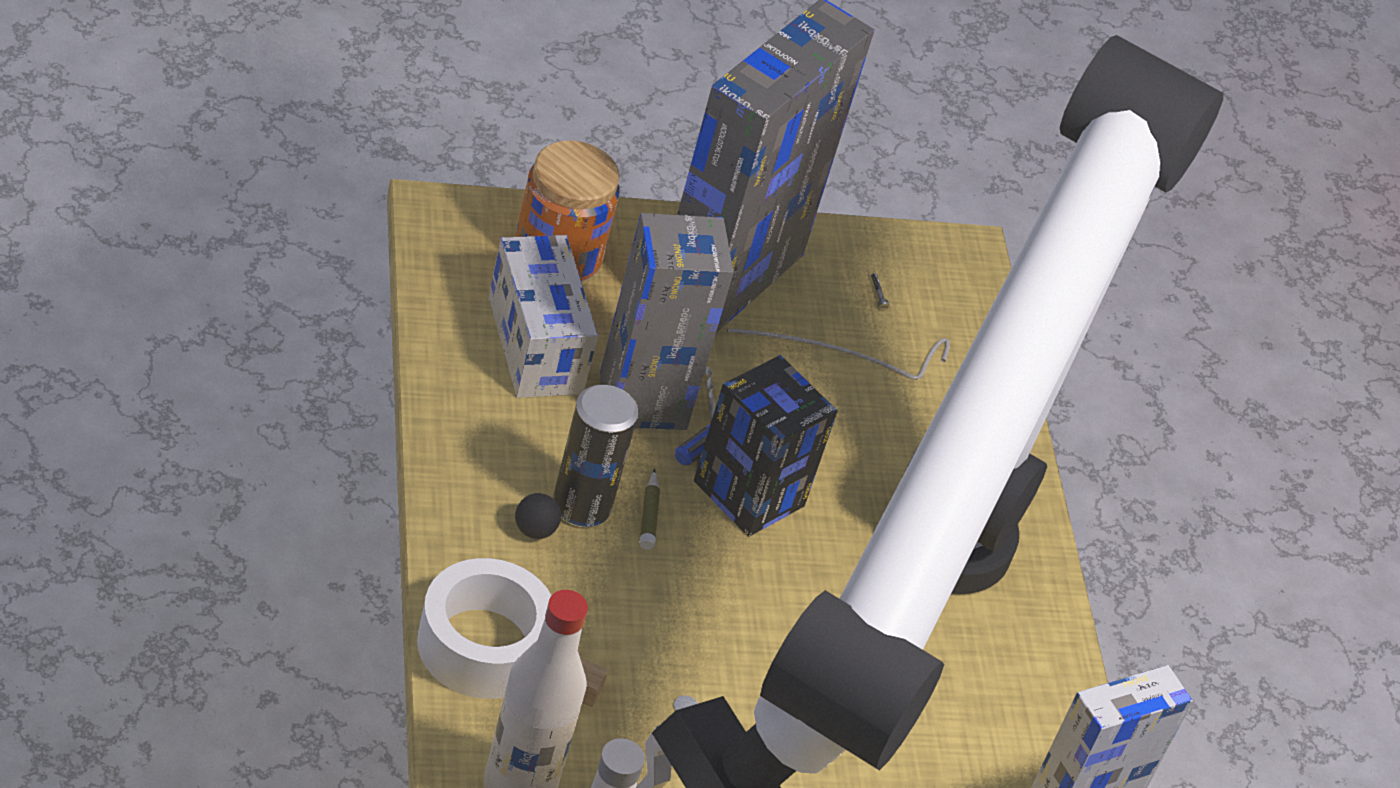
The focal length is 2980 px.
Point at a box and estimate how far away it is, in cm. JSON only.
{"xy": [764, 445], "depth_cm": 254.8}
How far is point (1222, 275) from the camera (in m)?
3.96
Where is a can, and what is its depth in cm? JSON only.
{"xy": [595, 455], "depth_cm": 251.8}
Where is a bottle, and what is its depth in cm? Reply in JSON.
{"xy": [541, 702], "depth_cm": 227.2}
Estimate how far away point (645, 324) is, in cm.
258.1
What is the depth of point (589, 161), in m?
2.74
